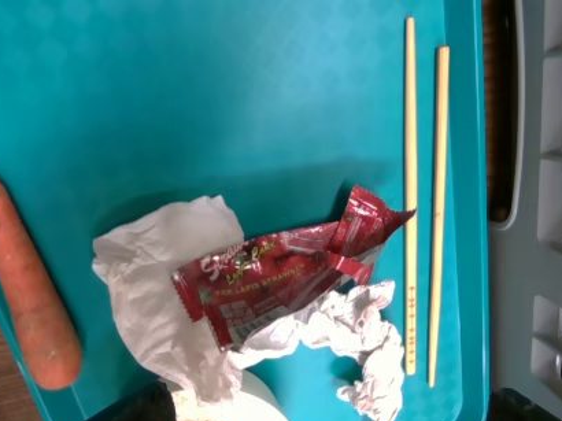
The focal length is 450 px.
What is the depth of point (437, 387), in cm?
34.8
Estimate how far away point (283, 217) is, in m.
0.277
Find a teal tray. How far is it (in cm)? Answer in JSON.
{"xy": [133, 104], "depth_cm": 24.1}
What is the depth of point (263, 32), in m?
0.242
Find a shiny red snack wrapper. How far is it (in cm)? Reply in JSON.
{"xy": [255, 281], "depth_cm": 25.4}
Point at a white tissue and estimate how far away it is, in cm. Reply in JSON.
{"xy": [191, 228], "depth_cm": 25.7}
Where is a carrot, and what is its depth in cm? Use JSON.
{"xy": [43, 322], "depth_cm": 24.7}
